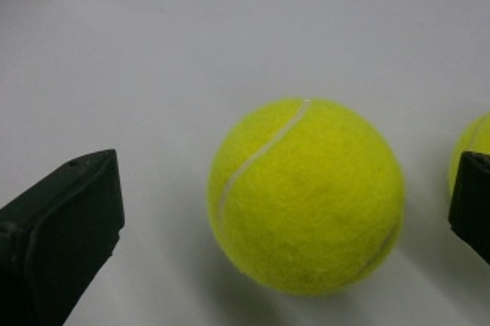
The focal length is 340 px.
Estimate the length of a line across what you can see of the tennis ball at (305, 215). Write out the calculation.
Real size ~ 5.7 cm
Endpoints: (305, 100), (305, 294)
Apparent size = 294 - 100 = 194 px
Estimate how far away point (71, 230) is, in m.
0.06
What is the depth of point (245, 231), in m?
0.09
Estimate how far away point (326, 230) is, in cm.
8.7
